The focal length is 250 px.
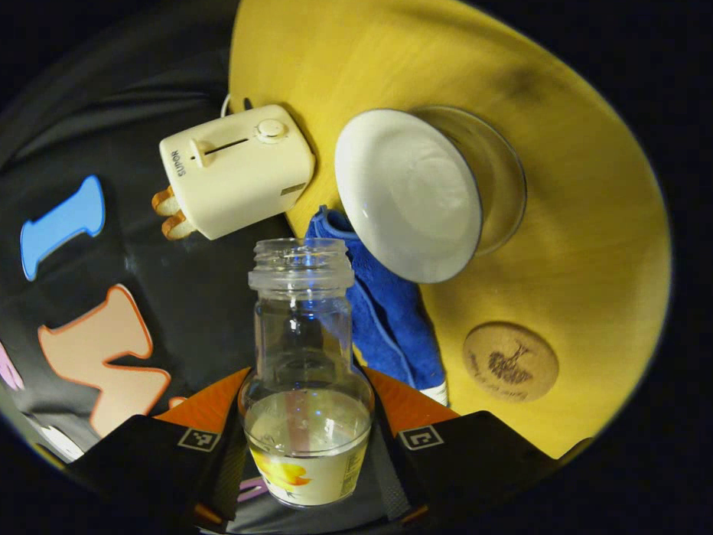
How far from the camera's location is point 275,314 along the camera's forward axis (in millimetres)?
85

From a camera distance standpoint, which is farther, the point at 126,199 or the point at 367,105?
the point at 126,199

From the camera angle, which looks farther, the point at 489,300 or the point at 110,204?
the point at 110,204

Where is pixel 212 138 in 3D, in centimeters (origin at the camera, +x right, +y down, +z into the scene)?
(-13.4, -14.9, 17.9)

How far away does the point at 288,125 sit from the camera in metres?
0.22

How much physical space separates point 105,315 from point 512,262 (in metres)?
0.54

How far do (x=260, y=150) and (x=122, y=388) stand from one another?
0.50 meters

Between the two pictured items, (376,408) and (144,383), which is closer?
(376,408)

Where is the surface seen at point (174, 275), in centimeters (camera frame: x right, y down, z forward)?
(-30.4, 1.6, 33.0)

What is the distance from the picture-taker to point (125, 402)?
222 mm

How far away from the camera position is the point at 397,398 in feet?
0.33

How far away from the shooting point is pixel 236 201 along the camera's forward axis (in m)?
0.22

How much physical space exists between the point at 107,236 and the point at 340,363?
485mm

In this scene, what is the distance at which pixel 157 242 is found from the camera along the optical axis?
0.32 meters

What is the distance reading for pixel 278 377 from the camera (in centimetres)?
8.5

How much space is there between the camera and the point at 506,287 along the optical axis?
0.15 meters

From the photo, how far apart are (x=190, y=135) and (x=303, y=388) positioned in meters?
0.26

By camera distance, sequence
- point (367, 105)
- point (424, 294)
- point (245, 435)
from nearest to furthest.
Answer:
point (245, 435)
point (367, 105)
point (424, 294)

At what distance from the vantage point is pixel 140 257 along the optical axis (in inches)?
11.75

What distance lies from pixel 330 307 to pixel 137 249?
0.42 m

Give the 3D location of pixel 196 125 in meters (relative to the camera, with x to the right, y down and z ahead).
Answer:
(-0.321, -0.357, 0.355)

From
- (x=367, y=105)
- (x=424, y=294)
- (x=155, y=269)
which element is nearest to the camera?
(x=367, y=105)

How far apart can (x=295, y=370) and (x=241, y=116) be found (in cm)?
27.5
